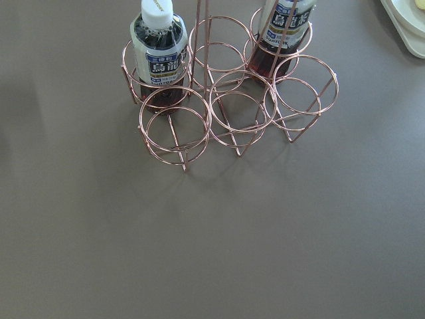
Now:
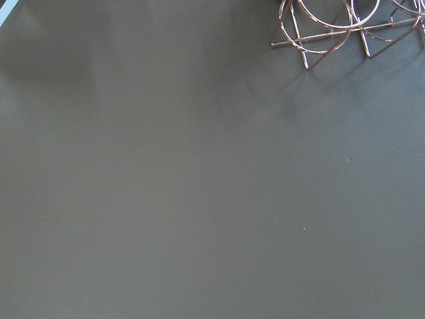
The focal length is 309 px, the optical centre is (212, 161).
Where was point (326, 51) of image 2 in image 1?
[200, 155]
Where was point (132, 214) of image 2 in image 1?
out of view
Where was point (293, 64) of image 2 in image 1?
[174, 167]
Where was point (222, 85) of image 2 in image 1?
[110, 192]
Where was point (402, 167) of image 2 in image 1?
[278, 252]
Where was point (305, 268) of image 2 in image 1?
out of view
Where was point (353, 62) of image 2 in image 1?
[226, 161]
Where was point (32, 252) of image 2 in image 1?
out of view
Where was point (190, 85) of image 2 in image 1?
[81, 195]
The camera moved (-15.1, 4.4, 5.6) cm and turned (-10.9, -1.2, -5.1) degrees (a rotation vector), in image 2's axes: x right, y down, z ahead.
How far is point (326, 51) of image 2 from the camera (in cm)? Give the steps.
Same point in image 1: (200, 155)
Lens distortion: small
Without the rotation = (200, 155) rotated by (10.9, 1.2, 5.1) degrees = (210, 95)
Disparity in x = 210 - 326 = -116 px
Pixels from centre = 210 - 212 = -2 px
Depth = (focal length · move right - pixels from centre · move ahead) / disparity = (309 · (-15.1) - (-2) · 5.6) / (-116) = (-4665.9 - (-11.2)) / (-116) = -4654.7 / (-116) = 40.1 cm
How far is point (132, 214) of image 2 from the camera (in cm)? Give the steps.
Same point in image 1: out of view, so can't triangulate
Depth ≈ 37.6 cm
